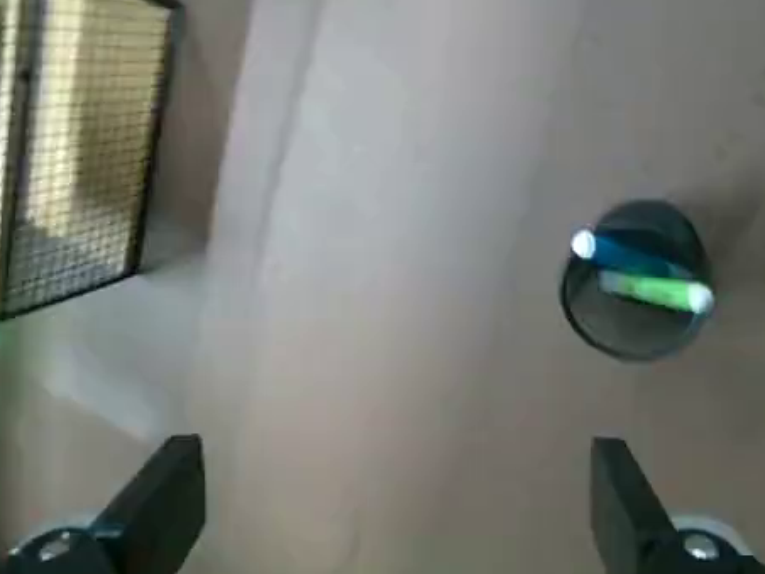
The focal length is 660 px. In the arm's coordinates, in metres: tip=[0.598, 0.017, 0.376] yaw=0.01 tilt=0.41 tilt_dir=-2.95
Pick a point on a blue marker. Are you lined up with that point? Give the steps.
Blue marker: at (630, 254)
Going straight down, the gripper lands at: (621, 198)
Offset right in the picture ~ 0.020 m
Offset up in the picture ~ -0.019 m
Picture right, in the arm's axes = (cos(yaw), sin(yaw)) = (cos(0.01), sin(0.01)) = (1.000, 0.010)
Picture up, in the arm's axes = (-sin(yaw), cos(yaw)) = (-0.010, 1.000)
Move = offset right * picture right + offset up * picture up = 0.020 * (1.000, 0.010) + (-0.019) * (-0.010, 1.000) = (0.020, -0.019) m
New position = tip + move = (0.598, 0.017) + (0.020, -0.019) = (0.618, -0.002) m
Length of the move = sqrt(0.020**2 + (-0.019)**2) = 0.028 m
Lined up (within 0.02 m)? 0.028 >= 0.02, so no
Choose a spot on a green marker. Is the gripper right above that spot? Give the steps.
Green marker: at (655, 292)
Going straight down, the gripper lands at: (621, 198)
Offset right in the picture ~ 0.036 m
Offset up in the picture ~ -0.043 m
Picture right, in the arm's axes = (cos(yaw), sin(yaw)) = (cos(0.01), sin(0.01)) = (1.000, 0.010)
Picture up, in the arm's axes = (-sin(yaw), cos(yaw)) = (-0.010, 1.000)
Move = offset right * picture right + offset up * picture up = 0.036 * (1.000, 0.010) + (-0.043) * (-0.010, 1.000) = (0.036, -0.043) m
New position = tip + move = (0.598, 0.017) + (0.036, -0.043) = (0.634, -0.026) m
Length of the move = sqrt(0.036**2 + (-0.043)**2) = 0.056 m
Lined up (within 0.02 m)? 0.056 >= 0.02, so no
